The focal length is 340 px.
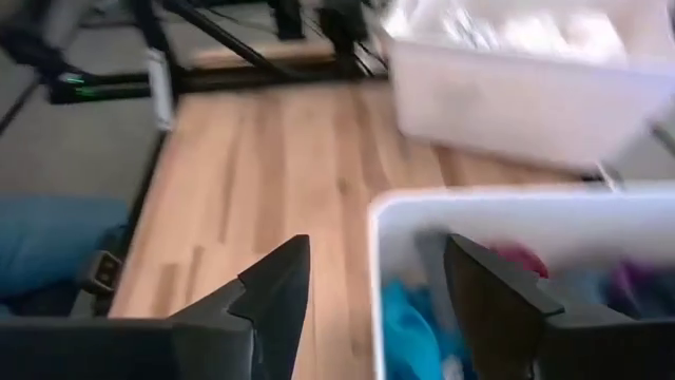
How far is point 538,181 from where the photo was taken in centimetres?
56.4

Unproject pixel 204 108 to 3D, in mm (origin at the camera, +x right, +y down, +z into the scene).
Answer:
(-284, -174, 709)

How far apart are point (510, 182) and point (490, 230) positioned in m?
0.28

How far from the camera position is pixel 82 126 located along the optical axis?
1.95 metres

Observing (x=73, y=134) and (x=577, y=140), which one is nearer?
(x=577, y=140)

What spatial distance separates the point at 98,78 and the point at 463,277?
2.958 feet

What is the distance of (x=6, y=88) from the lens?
2209 millimetres

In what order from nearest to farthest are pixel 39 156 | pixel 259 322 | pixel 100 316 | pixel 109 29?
pixel 259 322, pixel 100 316, pixel 39 156, pixel 109 29

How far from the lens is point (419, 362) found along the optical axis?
26.3cm

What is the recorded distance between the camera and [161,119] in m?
0.67

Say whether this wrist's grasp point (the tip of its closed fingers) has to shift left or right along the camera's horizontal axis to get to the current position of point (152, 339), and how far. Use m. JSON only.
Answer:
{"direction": "left", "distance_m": 0.030}

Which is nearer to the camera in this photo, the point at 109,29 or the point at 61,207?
the point at 61,207

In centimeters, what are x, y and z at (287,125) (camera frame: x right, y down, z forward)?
(-10.4, -13.0, 66.6)

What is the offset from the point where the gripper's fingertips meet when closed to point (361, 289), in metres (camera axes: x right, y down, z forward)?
(0.017, 0.113, 0.355)

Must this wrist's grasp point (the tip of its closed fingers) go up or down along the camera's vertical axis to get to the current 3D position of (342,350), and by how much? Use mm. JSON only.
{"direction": "down", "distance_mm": 176}

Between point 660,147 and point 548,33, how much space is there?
282mm

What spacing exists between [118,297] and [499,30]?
0.72 m

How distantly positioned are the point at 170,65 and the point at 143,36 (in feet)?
0.22

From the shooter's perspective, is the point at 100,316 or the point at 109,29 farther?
the point at 109,29

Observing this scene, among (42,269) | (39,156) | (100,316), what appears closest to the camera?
(100,316)

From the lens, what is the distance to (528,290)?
0.225 ft

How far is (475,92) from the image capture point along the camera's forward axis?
0.49 m

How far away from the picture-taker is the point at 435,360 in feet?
0.87

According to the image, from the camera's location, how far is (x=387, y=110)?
68.5 cm

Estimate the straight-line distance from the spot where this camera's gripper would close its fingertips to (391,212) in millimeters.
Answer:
191

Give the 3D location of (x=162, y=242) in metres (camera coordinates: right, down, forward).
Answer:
(-0.271, 0.076, 0.518)

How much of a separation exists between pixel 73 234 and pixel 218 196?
488 mm
